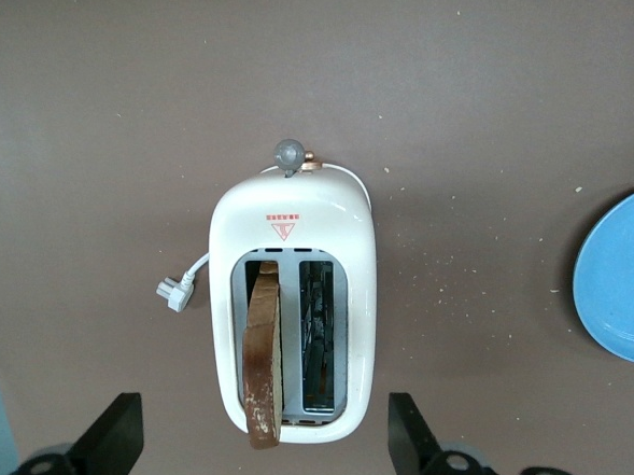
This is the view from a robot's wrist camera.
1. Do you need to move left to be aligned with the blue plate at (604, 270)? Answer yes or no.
No.
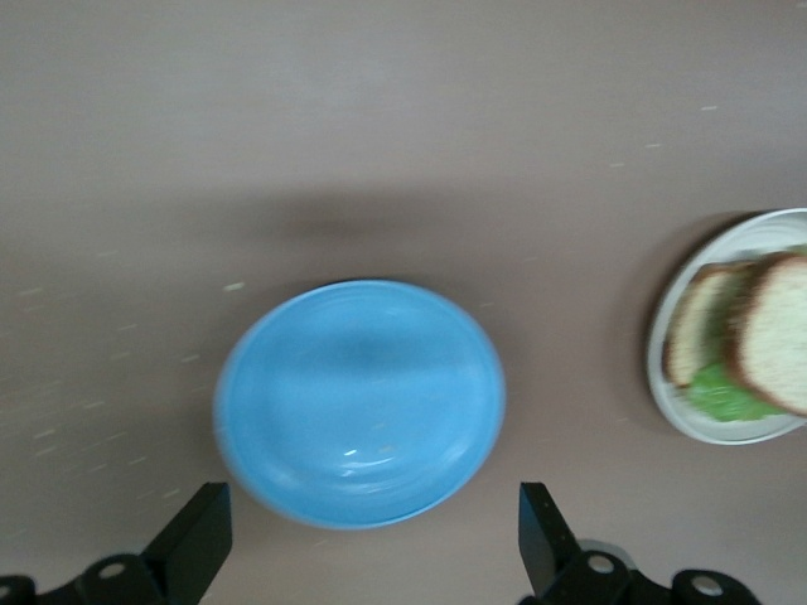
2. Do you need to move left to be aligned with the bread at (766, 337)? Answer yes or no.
No.
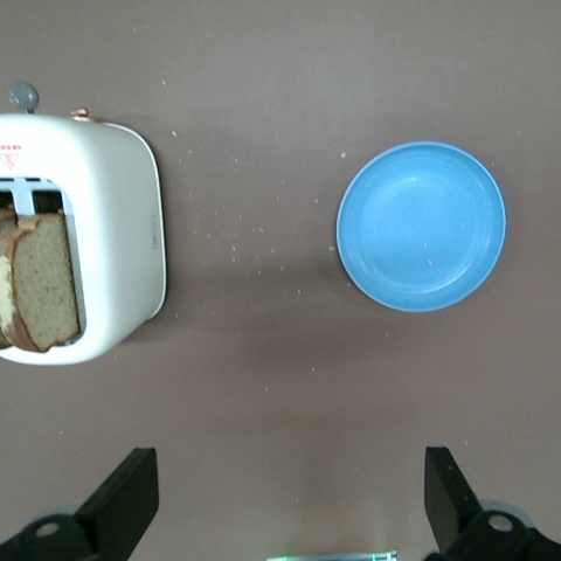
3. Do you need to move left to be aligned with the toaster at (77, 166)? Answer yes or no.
Yes.
